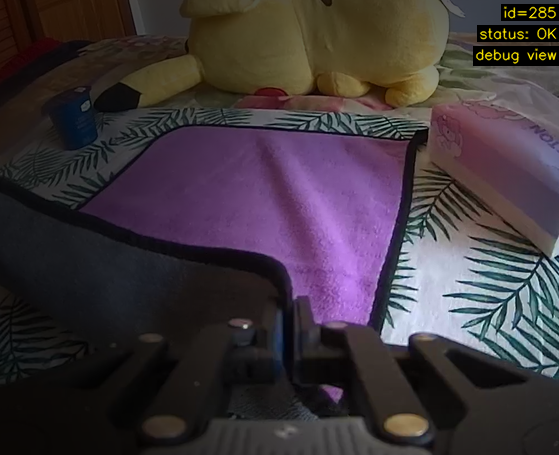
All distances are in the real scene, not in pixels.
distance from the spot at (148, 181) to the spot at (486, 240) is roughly 11.6 inches
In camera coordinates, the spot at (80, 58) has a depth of 30.5 inches.
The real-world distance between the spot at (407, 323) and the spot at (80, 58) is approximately 33.9 inches.
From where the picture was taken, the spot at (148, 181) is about 14.7 inches away.
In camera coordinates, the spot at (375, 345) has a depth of 3.4 inches.
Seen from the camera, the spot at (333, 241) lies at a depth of 10.8 inches.
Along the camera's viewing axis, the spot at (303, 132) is 16.0 inches out.
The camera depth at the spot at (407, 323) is 8.9 inches.
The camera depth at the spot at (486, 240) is 10.5 inches.
